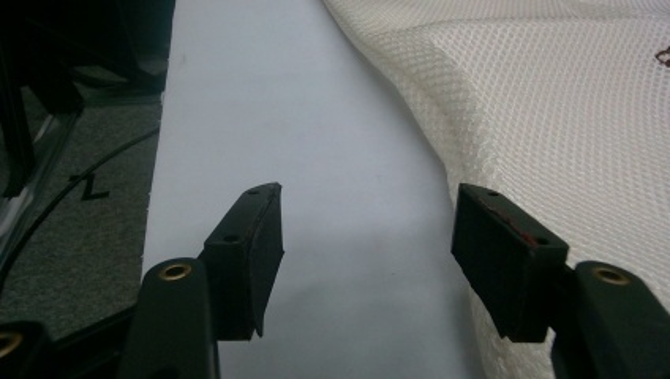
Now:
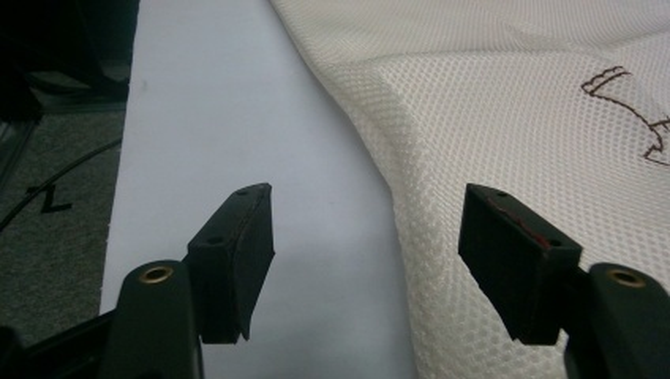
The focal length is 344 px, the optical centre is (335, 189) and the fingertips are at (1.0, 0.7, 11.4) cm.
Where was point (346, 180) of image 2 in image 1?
[394, 153]
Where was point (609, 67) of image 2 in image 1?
out of view
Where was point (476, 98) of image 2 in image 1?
[535, 67]
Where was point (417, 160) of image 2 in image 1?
[478, 127]
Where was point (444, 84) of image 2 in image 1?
[500, 52]
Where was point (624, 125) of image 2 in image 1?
out of view
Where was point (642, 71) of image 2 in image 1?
out of view
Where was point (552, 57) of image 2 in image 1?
[622, 24]
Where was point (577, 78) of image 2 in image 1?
[651, 46]
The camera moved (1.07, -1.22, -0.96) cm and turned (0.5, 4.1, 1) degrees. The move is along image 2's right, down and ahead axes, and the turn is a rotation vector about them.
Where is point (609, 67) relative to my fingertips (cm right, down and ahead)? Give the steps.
In image 1: out of view, so can't triangulate
Depth by eye ≈ 22.4 cm
Right of the camera ≈ 18.1 cm
Down from the camera ≈ -8.1 cm
Offset = (right, down, depth) − fingertips = (18.1, -8.1, 22.4) − (1.0, 0.7, 11.4) = (17.1, -8.8, 11.0) cm
Would closing now pinch that exact spot? no
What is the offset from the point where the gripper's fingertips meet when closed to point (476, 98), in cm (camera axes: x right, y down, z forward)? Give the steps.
In image 1: (535, 67)
Lens distortion: small
With the camera's turn undone = (535, 67) rotated by (-0.5, -4.1, -1) degrees = (501, 72)
Shift in y = 72 − 98 = -26 px
Pixels from centre = 72 − 189 = -117 px
Depth = (focal length × move down − pixels from centre × move ahead) / shift = (344 × (-1.22) − (-117) × (-0.96)) / (-26) = (-419.68 − 112.32) / (-26) = -532 / (-26) = 20.5 cm
Right of the camera = (x − centre x) × depth / focal length = (476 − 335) × 20.5 / 344 = 8.4 cm
Down from the camera = (y − centre y) × depth / focal length = (98 − 189) × 20.5 / 344 = -5.4 cm
Offset = (right, down, depth) − fingertips = (8.4, -5.4, 20.5) − (1.0, 0.7, 11.4) = (7.4, -6.1, 9.1) cm
Would closing now pinch that exact spot? no
